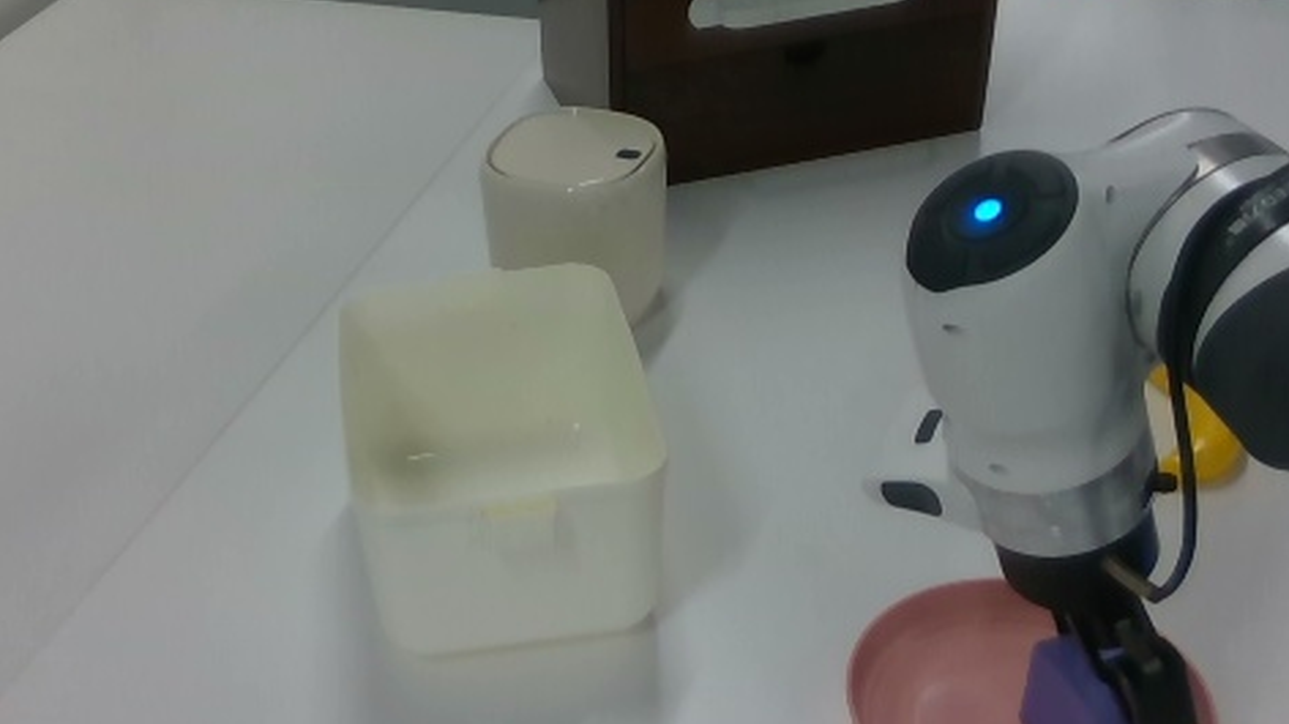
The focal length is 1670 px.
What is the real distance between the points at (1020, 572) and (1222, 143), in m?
0.22
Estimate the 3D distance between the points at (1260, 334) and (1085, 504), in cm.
12.6
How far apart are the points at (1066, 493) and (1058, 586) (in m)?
0.08
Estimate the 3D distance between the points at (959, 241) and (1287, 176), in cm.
13.2
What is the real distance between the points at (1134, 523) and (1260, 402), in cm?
13.1
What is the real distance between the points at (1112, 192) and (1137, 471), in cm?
13.7
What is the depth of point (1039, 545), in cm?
75.3
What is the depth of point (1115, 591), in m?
0.78
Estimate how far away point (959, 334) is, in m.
0.67
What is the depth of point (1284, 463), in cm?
64.9
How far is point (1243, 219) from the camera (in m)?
0.65
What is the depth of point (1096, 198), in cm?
65.8
